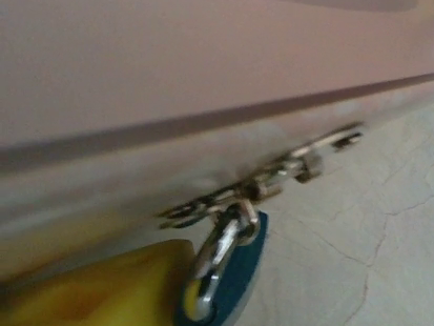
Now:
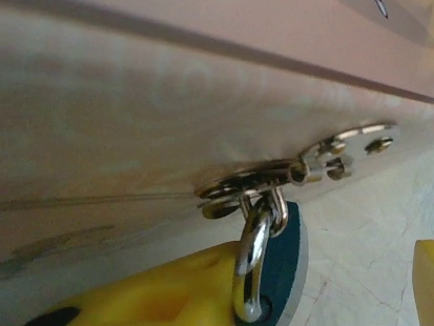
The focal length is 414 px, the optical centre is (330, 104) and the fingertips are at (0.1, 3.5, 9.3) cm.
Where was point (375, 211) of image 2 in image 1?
[348, 159]
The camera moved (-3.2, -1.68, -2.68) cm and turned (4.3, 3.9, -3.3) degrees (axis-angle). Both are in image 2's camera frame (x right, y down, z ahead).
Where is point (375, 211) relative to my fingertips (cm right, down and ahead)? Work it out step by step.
Same point in image 1: (348, 159)
Lens distortion: small
Corrected for the turn = (348, 159) rotated by (-4.3, -3.9, 3.3) degrees = (316, 191)
Disparity in x = 316 − 375 = -59 px
Pixels from centre = 316 − 330 = -14 px
Depth = (focal length × move right − pixels from centre × move ahead) ÷ disparity = (414 × (-3.2) − (-14) × (-2.68)) ÷ (-59) = (-1324.8 − 37.52) ÷ (-59) = -1362.32 ÷ (-59) = 23.1 cm
Right of the camera = (x − centre x) × depth ÷ focal length = (375 − 330) × 23.1 ÷ 414 = 2.5 cm
Down from the camera = (y − centre y) × depth ÷ focal length = (211 − 104) × 23.1 ÷ 414 = 6.0 cm
From the fingertips = (right, down, depth) − fingertips = (2.5, 6.0, 23.1) − (0.1, 3.5, 9.3) = (2.4, 2.5, 13.8) cm
Between the fingers? no
